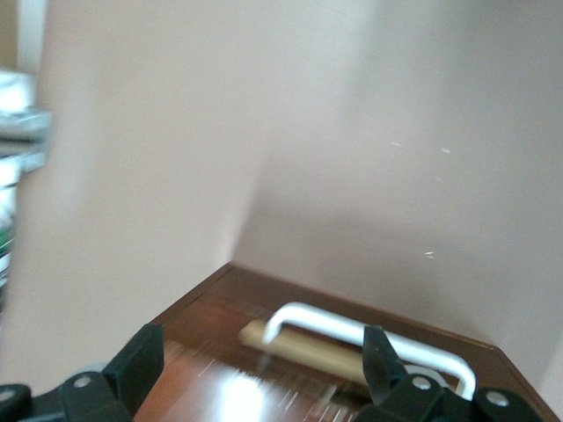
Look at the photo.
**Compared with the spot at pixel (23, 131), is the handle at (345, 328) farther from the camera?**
No.

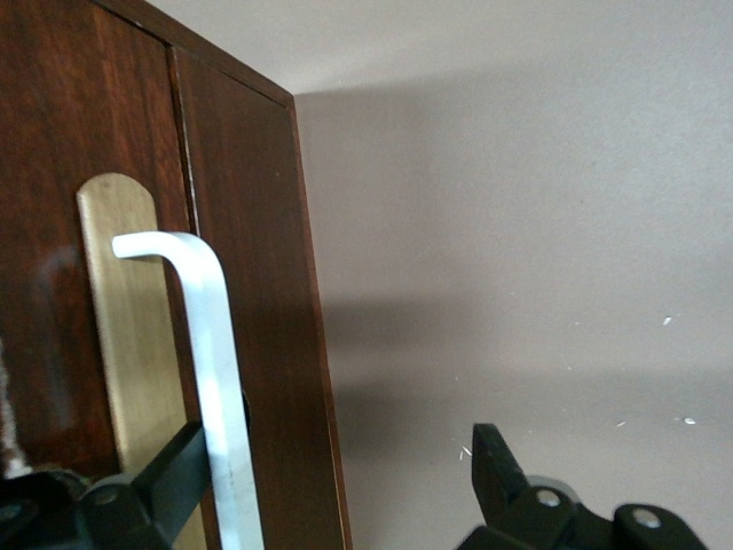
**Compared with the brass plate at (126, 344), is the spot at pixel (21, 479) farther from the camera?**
No.

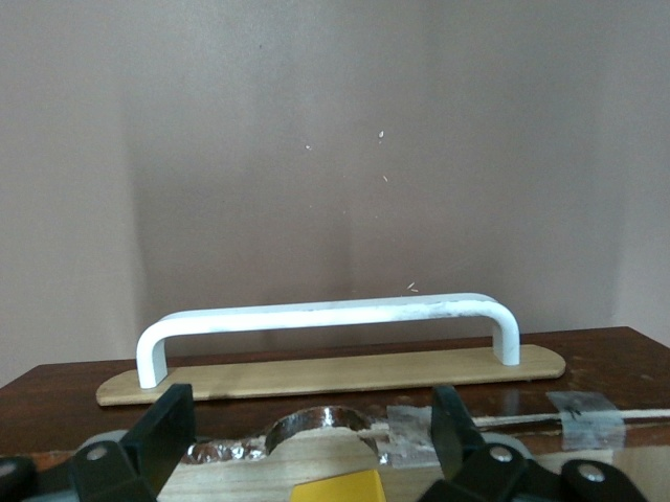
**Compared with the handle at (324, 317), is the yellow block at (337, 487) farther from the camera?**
No.

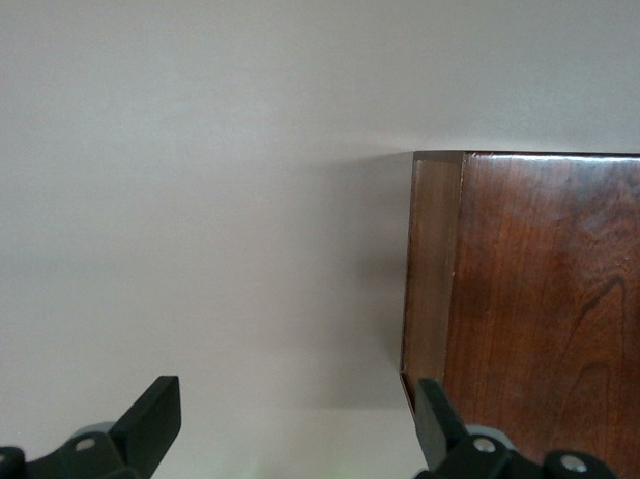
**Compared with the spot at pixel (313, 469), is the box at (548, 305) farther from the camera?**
No.

